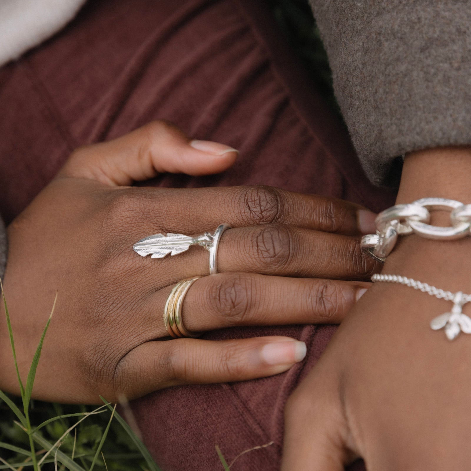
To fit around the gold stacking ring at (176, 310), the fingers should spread 2.0 cm.
